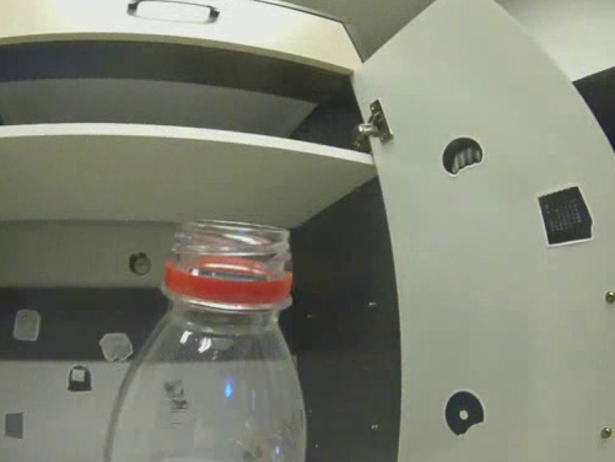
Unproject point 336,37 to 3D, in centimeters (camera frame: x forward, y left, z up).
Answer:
(51.5, -6.6, 32.2)

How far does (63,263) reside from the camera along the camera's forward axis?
49.0 cm

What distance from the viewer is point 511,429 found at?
25.1 cm

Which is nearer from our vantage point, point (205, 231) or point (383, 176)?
point (205, 231)

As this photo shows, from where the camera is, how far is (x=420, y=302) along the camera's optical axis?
383mm

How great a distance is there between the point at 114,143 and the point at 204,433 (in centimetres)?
35.0

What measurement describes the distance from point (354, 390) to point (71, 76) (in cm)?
58.8

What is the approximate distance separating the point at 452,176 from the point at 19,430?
65.0cm

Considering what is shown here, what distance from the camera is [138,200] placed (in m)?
0.488

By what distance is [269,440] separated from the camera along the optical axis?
0.275ft

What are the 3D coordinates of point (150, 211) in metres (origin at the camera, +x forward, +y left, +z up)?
(0.528, 0.220, 0.036)

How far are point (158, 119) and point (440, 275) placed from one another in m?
0.465

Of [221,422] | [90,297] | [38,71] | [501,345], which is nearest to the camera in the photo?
[221,422]

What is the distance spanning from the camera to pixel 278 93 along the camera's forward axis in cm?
53.9

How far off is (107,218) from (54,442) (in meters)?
0.393

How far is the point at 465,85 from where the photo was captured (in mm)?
337

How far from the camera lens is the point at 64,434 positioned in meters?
0.401

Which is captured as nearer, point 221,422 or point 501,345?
point 221,422

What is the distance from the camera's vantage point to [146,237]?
564 millimetres

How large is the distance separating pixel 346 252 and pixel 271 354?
429 mm

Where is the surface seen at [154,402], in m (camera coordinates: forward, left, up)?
(0.081, 0.036, -0.047)

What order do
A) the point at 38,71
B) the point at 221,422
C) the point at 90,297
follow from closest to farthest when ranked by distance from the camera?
the point at 221,422
the point at 38,71
the point at 90,297
